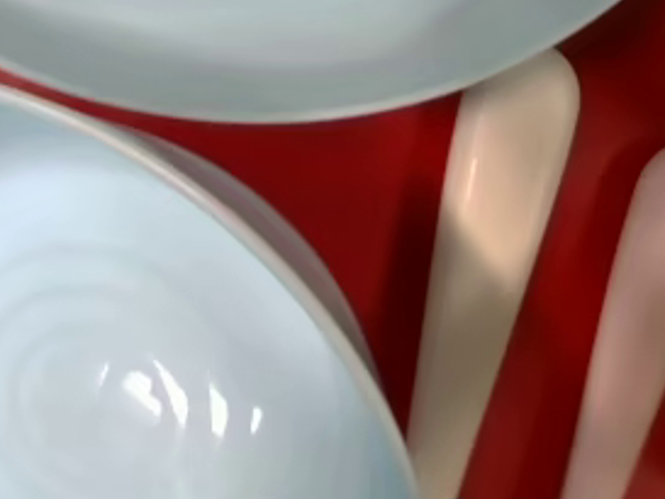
Query: The point at <556, 74> and the point at <590, 490>: distance? [inches] Reply in plain English.
Result: About 3.6 inches, straight-line.
Query: What's the camera's distance to the point at <208, 393>? [inches] Reply in plain English.
Result: Looks like 5.3 inches.
Query: i need the depth for the point at <556, 74>
[inches] Reply in plain English.
Result: The depth is 5.5 inches.
